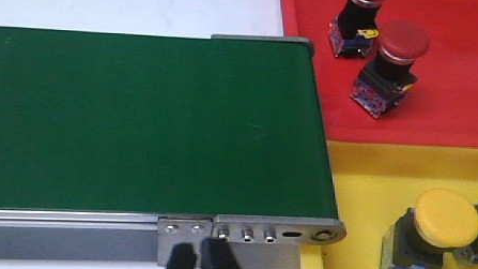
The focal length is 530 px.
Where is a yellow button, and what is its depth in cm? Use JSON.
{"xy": [448, 223], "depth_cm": 31.0}
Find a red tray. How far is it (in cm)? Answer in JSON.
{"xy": [476, 0], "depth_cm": 55.8}
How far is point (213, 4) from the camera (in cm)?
52.9
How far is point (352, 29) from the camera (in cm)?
47.0
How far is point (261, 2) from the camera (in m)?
0.54
